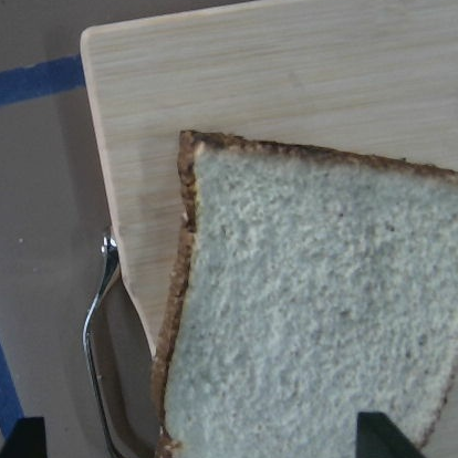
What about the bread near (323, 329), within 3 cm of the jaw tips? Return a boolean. false
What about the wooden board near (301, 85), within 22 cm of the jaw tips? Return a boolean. true
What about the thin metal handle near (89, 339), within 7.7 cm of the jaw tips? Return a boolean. true
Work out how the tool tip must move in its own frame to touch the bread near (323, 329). 4.1 cm right, 2.9 cm up, 0.7 cm forward
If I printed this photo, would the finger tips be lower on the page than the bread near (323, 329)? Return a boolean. true
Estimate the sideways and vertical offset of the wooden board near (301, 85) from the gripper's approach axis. 3.3 cm right, 10.6 cm up
